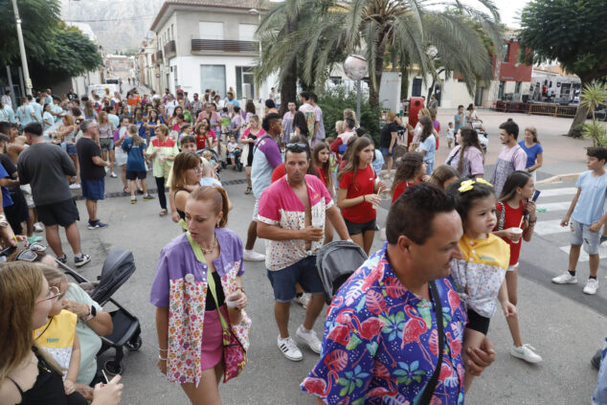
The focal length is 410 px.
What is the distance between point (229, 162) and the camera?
1258cm

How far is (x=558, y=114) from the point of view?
32.1 meters

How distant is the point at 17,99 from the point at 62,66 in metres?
6.96

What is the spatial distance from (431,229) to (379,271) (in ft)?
0.83

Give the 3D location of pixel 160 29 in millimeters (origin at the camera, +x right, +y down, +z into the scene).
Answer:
(-14529, -17590, 41188)

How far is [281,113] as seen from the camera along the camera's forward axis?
567 inches

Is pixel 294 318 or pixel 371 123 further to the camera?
pixel 371 123

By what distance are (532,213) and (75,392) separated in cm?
368

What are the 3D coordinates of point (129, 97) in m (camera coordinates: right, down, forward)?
(-9.54, -5.78, 22.28)

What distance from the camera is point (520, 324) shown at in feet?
14.1

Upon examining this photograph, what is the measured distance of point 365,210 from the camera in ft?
14.4

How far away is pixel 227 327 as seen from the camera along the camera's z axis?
8.10 feet

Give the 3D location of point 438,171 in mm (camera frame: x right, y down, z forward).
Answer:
(1216, -277, 3668)

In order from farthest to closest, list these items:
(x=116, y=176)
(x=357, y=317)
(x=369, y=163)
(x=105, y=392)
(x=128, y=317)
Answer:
1. (x=116, y=176)
2. (x=369, y=163)
3. (x=128, y=317)
4. (x=105, y=392)
5. (x=357, y=317)

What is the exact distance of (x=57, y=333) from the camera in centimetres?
237

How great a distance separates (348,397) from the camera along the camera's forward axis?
60.1 inches

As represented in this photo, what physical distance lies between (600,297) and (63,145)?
10.8 meters

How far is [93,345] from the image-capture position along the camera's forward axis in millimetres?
2893

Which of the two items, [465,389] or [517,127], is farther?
[517,127]

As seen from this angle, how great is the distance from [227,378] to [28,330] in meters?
1.24

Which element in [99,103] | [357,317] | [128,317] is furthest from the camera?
[99,103]

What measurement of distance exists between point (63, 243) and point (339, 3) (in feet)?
38.4

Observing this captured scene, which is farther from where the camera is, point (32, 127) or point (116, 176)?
point (116, 176)
